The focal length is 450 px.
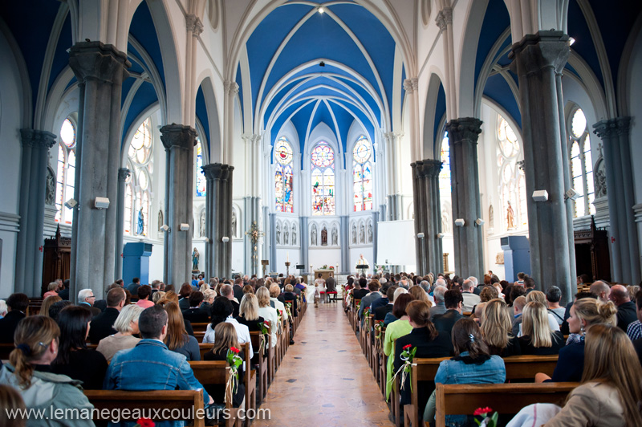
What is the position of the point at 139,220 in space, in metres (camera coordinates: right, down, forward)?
(-9.99, 0.37, 24.77)

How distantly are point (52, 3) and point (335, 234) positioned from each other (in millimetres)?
28751

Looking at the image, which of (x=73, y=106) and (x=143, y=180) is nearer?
(x=73, y=106)

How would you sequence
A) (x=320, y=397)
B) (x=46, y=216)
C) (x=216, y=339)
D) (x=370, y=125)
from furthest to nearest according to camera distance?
(x=370, y=125)
(x=46, y=216)
(x=320, y=397)
(x=216, y=339)

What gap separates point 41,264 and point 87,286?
27.9 feet

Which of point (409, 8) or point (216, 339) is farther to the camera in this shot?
point (409, 8)

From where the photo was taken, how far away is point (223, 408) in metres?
3.76

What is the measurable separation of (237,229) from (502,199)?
659 inches

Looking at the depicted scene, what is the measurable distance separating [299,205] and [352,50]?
15.7 meters

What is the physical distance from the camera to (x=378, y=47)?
25.7m

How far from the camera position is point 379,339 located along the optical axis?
248 inches

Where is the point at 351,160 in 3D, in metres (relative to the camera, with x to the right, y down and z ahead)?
(2.64, -4.62, 39.56)

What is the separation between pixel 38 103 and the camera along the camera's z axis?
15.2 metres

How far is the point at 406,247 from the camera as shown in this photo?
782 inches

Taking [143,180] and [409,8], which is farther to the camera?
[143,180]

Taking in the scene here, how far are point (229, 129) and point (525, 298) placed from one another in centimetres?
1590

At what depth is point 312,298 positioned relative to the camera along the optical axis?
76.2ft

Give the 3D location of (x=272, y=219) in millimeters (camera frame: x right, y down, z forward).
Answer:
(-3927, 487, 36438)

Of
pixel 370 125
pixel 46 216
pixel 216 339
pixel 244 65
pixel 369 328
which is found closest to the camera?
pixel 216 339

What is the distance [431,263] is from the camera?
1802 cm

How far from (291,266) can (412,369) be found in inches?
1357

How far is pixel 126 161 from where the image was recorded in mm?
21797

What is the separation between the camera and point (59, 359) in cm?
286
